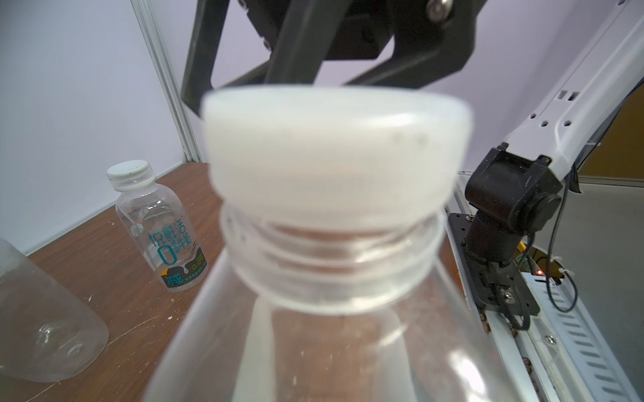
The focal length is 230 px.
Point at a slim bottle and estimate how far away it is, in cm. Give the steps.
Pixel: (160, 226)
Edges: (120, 163), (196, 284)
Apparent size = √((196 - 120)² + (284 - 163)²) = 143 px
Actual size ≈ 16.6 cm
Distance from the camera = focal length × actual size / apparent size = 230 × 16.6 / 143 = 26.7 cm
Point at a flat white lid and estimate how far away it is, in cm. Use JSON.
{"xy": [130, 172], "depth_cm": 23.2}
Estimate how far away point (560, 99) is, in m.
0.239
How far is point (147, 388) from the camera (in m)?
0.227
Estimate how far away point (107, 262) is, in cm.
36.7
